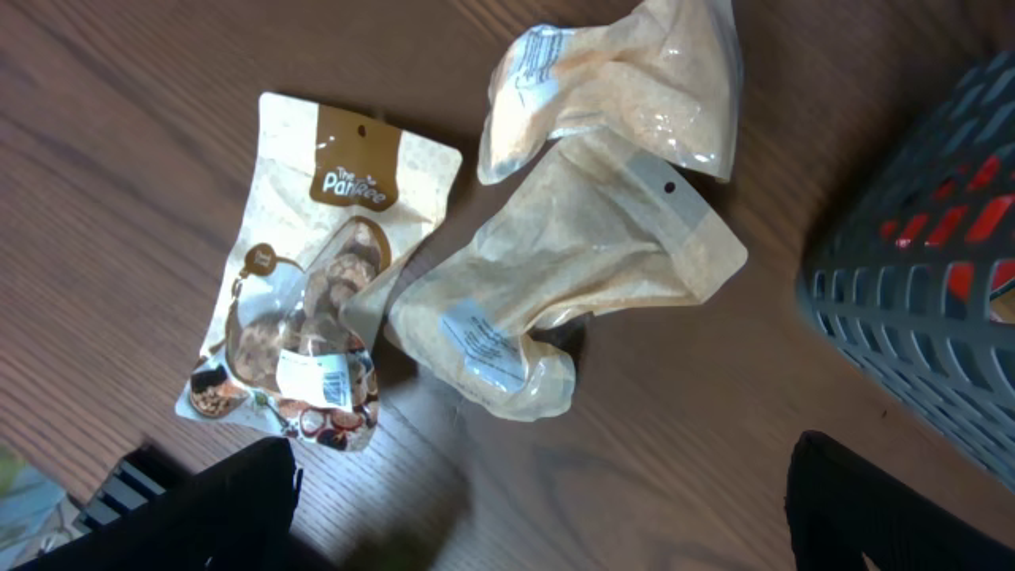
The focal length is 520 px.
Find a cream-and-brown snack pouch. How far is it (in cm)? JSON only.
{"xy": [346, 203], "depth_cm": 35.6}
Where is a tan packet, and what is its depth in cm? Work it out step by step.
Pixel: (605, 240)
Endpoints: (458, 389), (678, 176)
Span in the image = √((678 - 458)² + (389 - 176)²) = 306 px
True span ≈ 20.2 cm
Depth = focal length × true span / span in the image = 520 × 20.2 / 306 = 34.3 cm
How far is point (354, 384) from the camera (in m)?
0.328
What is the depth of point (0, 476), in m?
0.371
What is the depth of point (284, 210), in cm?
36.4
